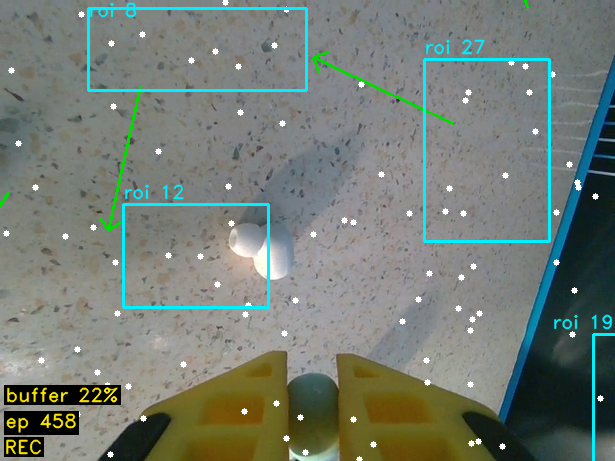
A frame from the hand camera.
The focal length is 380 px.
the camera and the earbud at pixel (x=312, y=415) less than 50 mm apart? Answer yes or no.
no
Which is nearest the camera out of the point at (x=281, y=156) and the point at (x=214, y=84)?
It's the point at (x=214, y=84).
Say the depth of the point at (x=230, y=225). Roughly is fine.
135 mm from the camera.
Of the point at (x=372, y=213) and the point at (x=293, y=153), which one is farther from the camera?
The farther one is the point at (x=372, y=213).
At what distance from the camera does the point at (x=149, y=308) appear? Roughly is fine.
Around 124 mm.
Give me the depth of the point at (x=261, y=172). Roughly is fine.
138 mm or so.
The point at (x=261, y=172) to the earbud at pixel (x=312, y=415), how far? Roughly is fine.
Best guess: 86 mm.
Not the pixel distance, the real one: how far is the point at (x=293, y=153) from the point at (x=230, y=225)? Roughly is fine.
Best guess: 37 mm.
